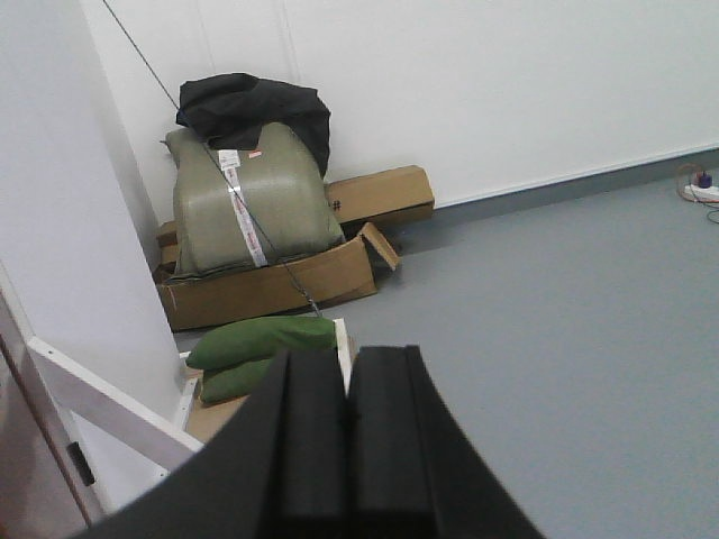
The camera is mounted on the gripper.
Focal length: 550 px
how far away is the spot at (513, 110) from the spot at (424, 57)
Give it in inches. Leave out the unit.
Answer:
19.3
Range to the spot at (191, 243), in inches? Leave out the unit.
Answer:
80.0
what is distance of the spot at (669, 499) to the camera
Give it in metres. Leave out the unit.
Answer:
1.125
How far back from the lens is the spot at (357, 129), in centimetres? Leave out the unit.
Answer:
252.8
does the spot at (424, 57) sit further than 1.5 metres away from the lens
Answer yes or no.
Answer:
yes
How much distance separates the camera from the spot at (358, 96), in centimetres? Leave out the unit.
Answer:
246.9
